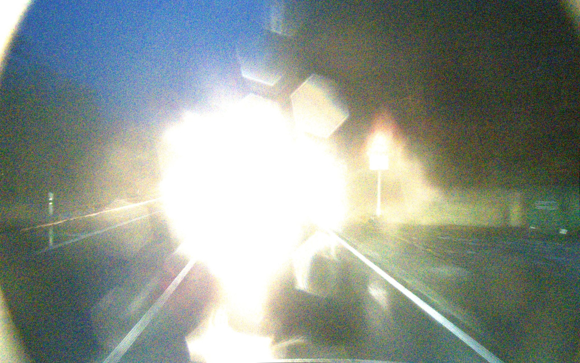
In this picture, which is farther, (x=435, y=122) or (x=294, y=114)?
(x=294, y=114)

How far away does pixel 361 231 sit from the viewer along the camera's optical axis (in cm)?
1528

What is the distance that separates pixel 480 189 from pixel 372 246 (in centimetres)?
585

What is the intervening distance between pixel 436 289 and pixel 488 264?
9.25 ft

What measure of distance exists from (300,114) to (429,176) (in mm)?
34133

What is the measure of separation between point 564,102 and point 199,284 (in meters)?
14.9

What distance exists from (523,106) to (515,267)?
436 inches

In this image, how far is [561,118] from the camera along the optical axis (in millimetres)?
14924

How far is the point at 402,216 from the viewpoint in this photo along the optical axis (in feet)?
55.1

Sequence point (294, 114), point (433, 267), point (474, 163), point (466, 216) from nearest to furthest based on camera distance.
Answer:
point (433, 267), point (466, 216), point (474, 163), point (294, 114)

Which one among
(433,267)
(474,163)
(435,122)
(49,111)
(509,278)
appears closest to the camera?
(509,278)

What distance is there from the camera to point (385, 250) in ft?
35.7

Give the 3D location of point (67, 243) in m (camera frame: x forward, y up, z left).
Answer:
(12.33, -1.56, 5.73)

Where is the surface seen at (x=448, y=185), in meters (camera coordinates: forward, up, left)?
(16.13, -0.23, -5.08)

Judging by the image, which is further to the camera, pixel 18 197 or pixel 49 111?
pixel 49 111

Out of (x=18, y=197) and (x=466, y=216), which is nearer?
(x=466, y=216)

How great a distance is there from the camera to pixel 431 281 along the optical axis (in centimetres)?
762

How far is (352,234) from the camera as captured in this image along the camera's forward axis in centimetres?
1387

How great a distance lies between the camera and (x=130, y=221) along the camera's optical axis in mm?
18153

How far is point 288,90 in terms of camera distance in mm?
52345

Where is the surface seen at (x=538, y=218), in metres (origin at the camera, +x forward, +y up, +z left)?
(13.45, -1.05, -6.72)

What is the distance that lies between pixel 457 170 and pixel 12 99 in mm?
22554

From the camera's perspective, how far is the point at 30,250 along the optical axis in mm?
10777
